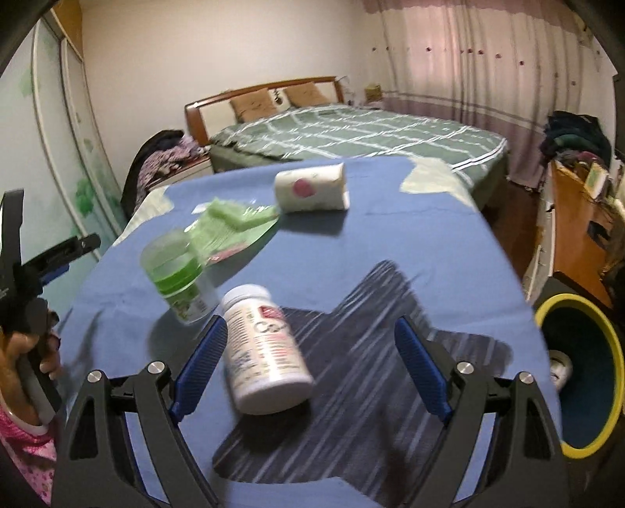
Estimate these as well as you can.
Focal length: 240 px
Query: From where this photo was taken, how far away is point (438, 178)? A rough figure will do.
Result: 13 inches
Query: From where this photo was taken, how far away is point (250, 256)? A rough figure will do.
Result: 10 inches
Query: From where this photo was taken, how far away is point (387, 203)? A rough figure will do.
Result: 12 inches
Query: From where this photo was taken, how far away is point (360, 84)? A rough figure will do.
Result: 109 inches
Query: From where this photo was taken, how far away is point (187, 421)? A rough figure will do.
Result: 5 inches
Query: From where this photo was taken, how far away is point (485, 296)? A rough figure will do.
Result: 7 inches
